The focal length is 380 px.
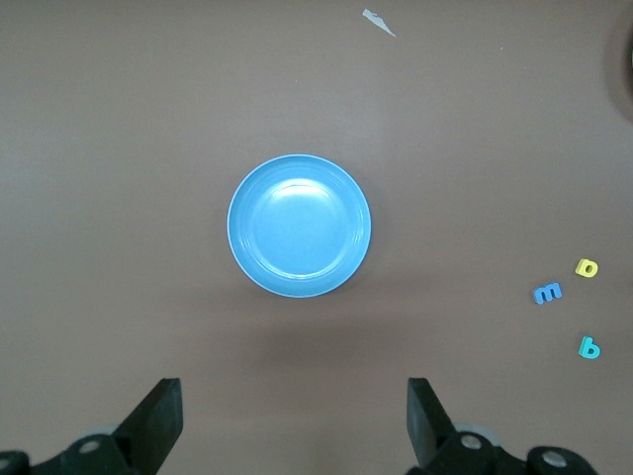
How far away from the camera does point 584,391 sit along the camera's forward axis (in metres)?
0.576

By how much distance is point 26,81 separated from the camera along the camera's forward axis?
1.748ft

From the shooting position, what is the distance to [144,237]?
0.554 meters

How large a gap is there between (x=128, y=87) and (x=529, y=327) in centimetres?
67.5

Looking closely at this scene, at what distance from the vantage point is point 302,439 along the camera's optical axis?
0.584 m

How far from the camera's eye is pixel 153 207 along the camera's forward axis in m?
0.549

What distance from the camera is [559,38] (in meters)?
0.523

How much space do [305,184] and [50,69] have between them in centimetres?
39.0

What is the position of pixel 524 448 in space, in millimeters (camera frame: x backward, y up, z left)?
(-584, -318, -315)

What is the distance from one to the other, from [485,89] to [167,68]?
17.46 inches

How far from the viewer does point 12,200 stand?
550mm

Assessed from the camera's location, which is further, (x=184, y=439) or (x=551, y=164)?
(x=184, y=439)

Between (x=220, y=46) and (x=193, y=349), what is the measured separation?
1.434 feet

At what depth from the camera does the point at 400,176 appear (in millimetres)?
544

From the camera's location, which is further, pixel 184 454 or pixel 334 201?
pixel 184 454

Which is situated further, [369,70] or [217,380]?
[217,380]

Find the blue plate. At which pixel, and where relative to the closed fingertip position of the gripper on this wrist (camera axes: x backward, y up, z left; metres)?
(298, 227), offset (-0.382, 0.083, 0.020)

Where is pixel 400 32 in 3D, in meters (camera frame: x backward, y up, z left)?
(-0.524, 0.289, -0.111)
